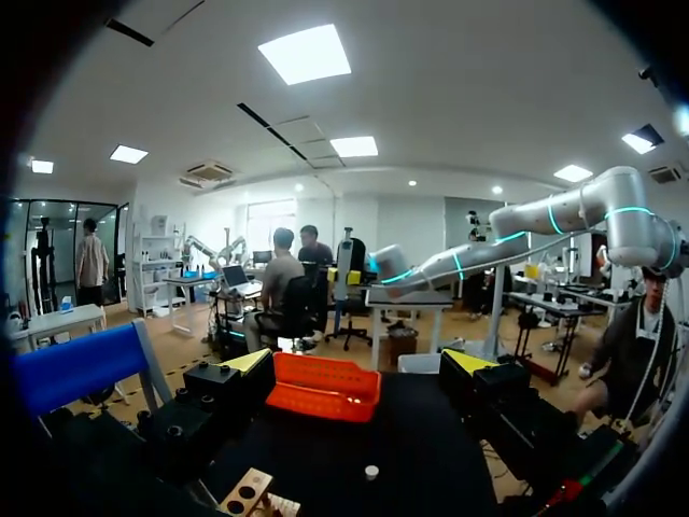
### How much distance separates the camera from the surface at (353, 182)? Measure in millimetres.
Somewhere near 4324 mm.

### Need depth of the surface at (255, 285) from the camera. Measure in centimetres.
Estimated at 222.1 cm.

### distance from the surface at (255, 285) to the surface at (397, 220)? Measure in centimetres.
Roughly 377.6 cm.

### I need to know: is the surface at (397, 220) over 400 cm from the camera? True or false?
true

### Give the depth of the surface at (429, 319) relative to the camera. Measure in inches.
It's about 148.5 in away.

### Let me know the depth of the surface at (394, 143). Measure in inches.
The depth is 110.1 in.

